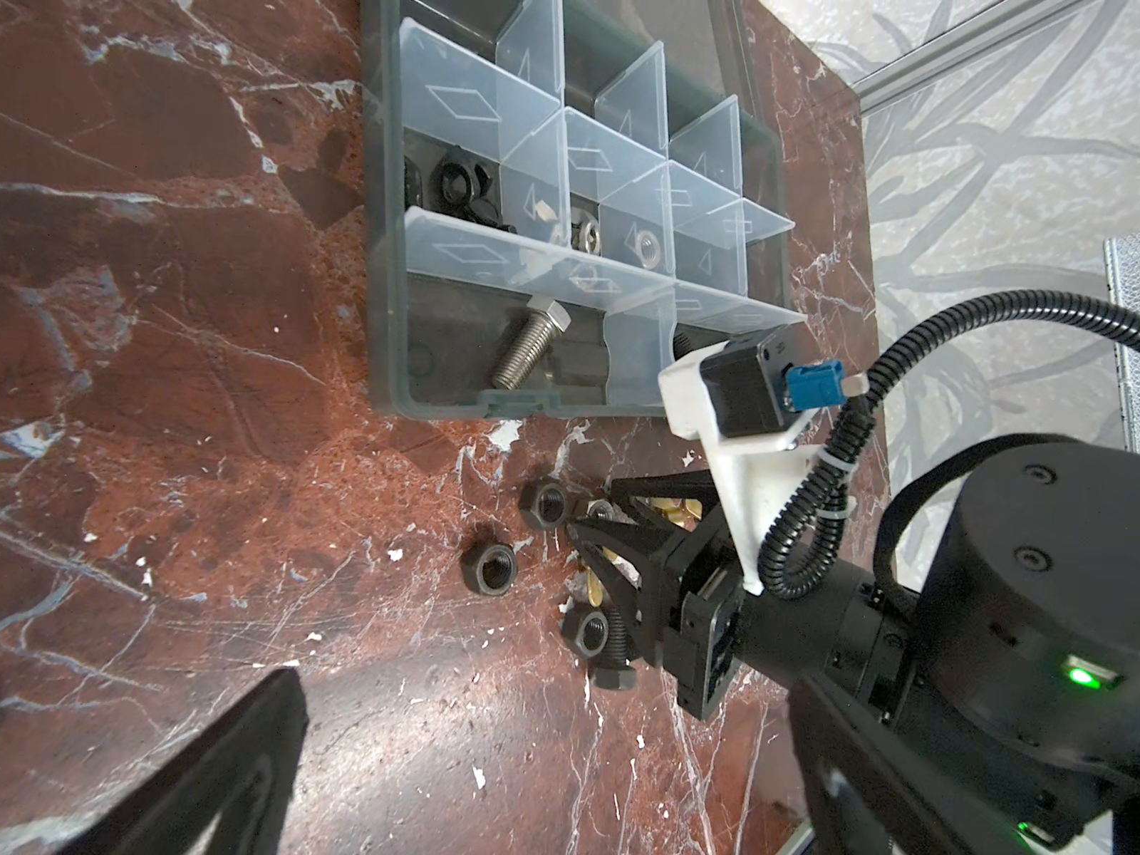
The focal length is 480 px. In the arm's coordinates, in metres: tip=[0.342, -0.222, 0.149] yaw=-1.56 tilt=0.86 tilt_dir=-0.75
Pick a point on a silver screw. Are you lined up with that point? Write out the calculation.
Silver screw: pixel (547, 322)
Spot straight below the gripper: (341, 587)
Error right in the image ~ 0.089 m
Error up in the image ~ 0.117 m
Image right, in the arm's axes = (cos(yaw), sin(yaw)) = (cos(-1.56), sin(-1.56)) = (0.011, -1.000)
Image up, in the arm's axes = (-sin(yaw), cos(yaw)) = (1.000, 0.011)
Move = error right * image right + error up * image up = 0.089 * (0.011, -1.000) + 0.117 * (1.000, 0.011) = (0.118, -0.088) m
New position = tip + move = (0.342, -0.222) + (0.118, -0.088) = (0.460, -0.310) m
Length of the move = sqrt(0.118**2 + (-0.088)**2) = 0.147 m
Lined up (within 0.02 m)? 0.147 >= 0.02, so no
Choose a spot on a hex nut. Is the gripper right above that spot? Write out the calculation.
Hex nut: pixel (490, 562)
Spot straight below the gripper: (341, 587)
Error right in the image ~ 0.070 m
Error up in the image ~ 0.003 m
Image right, in the arm's axes = (cos(yaw), sin(yaw)) = (cos(-1.56), sin(-1.56)) = (0.011, -1.000)
Image up, in the arm's axes = (-sin(yaw), cos(yaw)) = (1.000, 0.011)
Move = error right * image right + error up * image up = 0.070 * (0.011, -1.000) + 0.003 * (1.000, 0.011) = (0.004, -0.070) m
New position = tip + move = (0.342, -0.222) + (0.004, -0.070) = (0.346, -0.292) m
Length of the move = sqrt(0.004**2 + (-0.070)**2) = 0.070 m
Lined up (within 0.02 m)? 0.070 >= 0.02, so no
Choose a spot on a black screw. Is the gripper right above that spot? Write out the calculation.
Black screw: pixel (1032, 556)
Spot straight below the gripper: (341, 587)
Error right in the image ~ 0.098 m
Error up in the image ~ 0.023 m
Image right, in the arm's axes = (cos(yaw), sin(yaw)) = (cos(-1.56), sin(-1.56)) = (0.011, -1.000)
Image up, in the arm's axes = (-sin(yaw), cos(yaw)) = (1.000, 0.011)
Move = error right * image right + error up * image up = 0.098 * (0.011, -1.000) + 0.023 * (1.000, 0.011) = (0.024, -0.098) m
New position = tip + move = (0.342, -0.222) + (0.024, -0.098) = (0.366, -0.320) m
Length of the move = sqrt(0.024**2 + (-0.098)**2) = 0.101 m
Lined up (within 0.02 m)? 0.101 >= 0.02, so no
